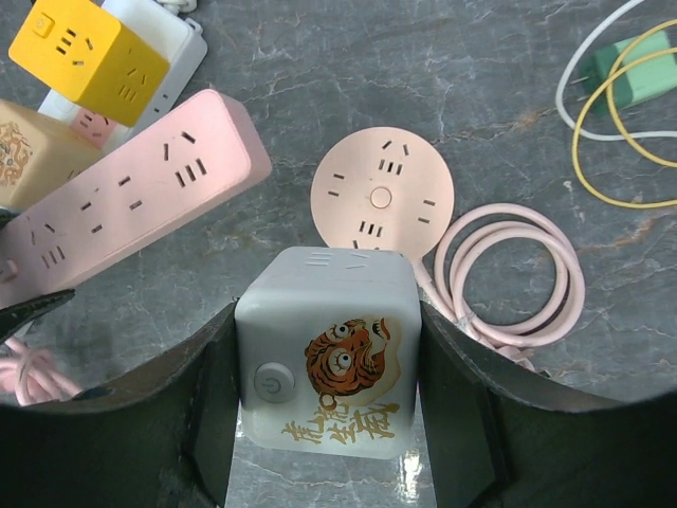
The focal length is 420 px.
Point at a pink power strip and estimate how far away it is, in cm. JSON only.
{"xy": [203, 153], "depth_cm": 18.0}
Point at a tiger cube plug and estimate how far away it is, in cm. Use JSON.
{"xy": [328, 322], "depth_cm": 12.1}
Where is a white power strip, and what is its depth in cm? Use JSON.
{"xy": [175, 37], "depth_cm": 30.7}
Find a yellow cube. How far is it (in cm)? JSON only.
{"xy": [71, 44], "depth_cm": 25.5}
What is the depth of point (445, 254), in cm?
30.7
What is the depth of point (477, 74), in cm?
30.8
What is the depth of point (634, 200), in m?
0.29
